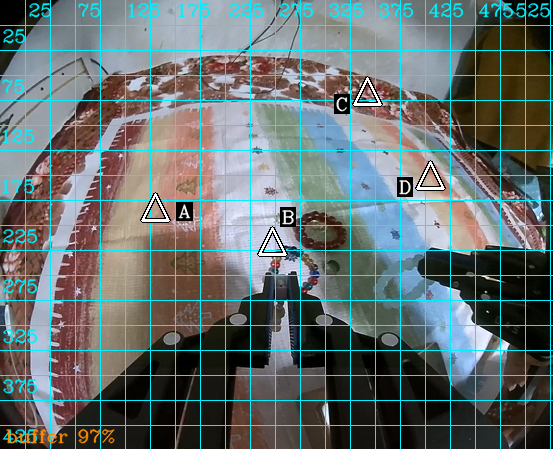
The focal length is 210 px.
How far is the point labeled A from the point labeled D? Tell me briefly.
approx 66.5 cm

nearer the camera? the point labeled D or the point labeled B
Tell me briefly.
The nearer one is the point labeled B.

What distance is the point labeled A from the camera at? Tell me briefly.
Roughly 28.0 cm from the viewpoint.

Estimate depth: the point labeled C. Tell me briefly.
Somewhere near 74.5 cm.

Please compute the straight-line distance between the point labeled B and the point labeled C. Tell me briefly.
Close to 88.3 cm.

